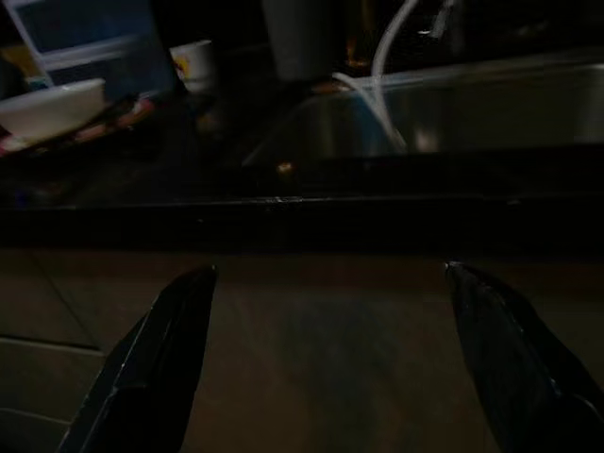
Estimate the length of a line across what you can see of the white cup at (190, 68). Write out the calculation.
Real size ~ 7.4 cm
Opposite edges: (177, 72), (214, 63)
Size in the image = sqrt((214 - 177)**2 + (72 - 63)**2) = 38 px
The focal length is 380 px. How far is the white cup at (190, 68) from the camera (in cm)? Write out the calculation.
Depth = focal length * real size / size in the image = 380 * 7.4 / 38 = 74.0 cm
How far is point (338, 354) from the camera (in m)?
0.365
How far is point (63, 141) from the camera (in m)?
0.459
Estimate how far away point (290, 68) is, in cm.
65.0
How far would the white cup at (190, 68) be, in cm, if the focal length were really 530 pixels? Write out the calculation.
Depth = focal length * real size / size in the image = 530 * 7.4 / 38 = 103.2 cm
